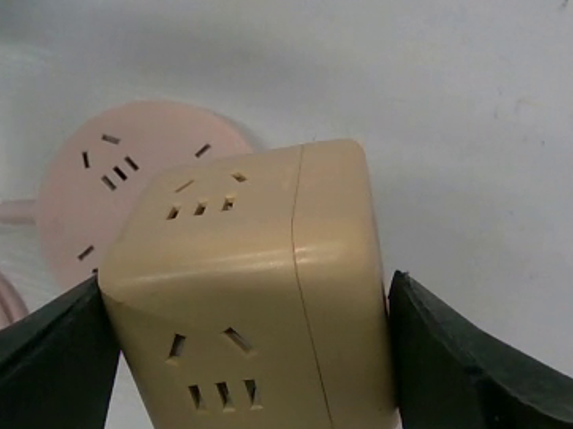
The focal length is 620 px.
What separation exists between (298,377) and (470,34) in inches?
10.04

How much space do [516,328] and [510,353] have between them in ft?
0.735

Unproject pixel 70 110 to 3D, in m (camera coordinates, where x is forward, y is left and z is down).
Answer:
(0.298, 0.104, -0.050)

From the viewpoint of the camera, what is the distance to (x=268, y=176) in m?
0.149

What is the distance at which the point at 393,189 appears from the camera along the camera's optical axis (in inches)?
12.20

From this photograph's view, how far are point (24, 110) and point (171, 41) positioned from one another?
0.078 metres

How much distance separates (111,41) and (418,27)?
15.8 cm

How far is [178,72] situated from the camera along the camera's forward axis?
307mm

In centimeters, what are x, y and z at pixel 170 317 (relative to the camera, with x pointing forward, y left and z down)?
(12.6, 2.4, 2.1)

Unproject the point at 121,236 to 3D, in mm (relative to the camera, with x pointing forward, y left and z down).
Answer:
(136, 36, 5)

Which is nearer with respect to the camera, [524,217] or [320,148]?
[320,148]

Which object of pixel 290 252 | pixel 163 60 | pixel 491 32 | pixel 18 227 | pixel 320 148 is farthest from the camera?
pixel 491 32

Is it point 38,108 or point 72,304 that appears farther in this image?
point 38,108

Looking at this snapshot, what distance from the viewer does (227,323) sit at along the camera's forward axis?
12.6 cm

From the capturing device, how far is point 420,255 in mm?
305

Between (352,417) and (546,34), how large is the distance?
27.4 cm

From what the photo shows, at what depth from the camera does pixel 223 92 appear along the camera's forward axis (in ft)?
1.011

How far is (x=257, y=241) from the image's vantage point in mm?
123

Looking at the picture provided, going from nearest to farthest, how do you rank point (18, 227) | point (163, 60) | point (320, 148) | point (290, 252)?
point (290, 252) → point (320, 148) → point (18, 227) → point (163, 60)

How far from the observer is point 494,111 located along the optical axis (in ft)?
1.060

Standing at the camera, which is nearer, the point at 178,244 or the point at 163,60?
the point at 178,244

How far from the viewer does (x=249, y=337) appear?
0.417 ft
